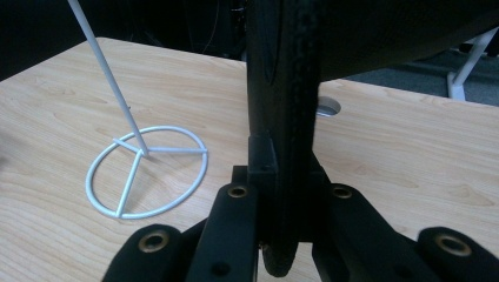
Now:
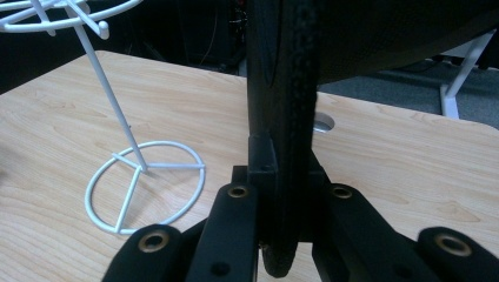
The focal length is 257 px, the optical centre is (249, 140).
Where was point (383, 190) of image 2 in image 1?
[391, 174]
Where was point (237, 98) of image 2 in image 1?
[240, 83]
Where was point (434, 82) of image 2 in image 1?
[442, 70]
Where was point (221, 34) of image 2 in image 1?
[223, 23]
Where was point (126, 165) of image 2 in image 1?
[127, 149]
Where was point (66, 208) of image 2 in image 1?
[67, 193]
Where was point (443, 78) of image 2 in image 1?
[450, 66]
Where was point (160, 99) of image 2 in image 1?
[161, 84]
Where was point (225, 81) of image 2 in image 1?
[227, 66]
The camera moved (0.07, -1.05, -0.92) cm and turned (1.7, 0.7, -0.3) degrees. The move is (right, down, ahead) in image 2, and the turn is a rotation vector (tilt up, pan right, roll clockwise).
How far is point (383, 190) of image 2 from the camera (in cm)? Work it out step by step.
Same point in image 1: (391, 174)
Lens distortion: small
With the camera's turn undone = (391, 174) rotated by (-1.7, -0.7, 0.3) degrees = (387, 182)
Shift in y = 182 − 190 = -8 px, too small to triangulate
Depth ≈ 29.5 cm
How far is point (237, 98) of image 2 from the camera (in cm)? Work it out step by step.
Same point in image 1: (240, 83)
Lens distortion: small
With the camera's turn undone = (240, 83) rotated by (-1.7, -0.7, 0.3) degrees = (237, 91)
Shift in y = 91 − 98 = -7 px, too small to triangulate
Depth ≈ 44.6 cm
